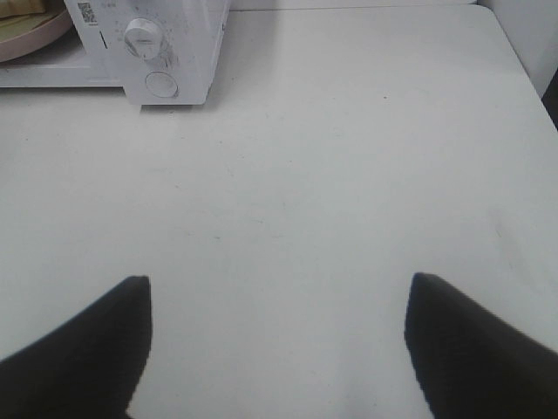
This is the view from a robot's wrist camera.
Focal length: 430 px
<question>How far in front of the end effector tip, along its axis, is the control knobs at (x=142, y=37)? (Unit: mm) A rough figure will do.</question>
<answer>approx. 366 mm</answer>
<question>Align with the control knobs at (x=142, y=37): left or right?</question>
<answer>left</answer>
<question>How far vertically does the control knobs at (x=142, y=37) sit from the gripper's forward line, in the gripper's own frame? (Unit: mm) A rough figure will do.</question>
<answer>up by 61 mm</answer>
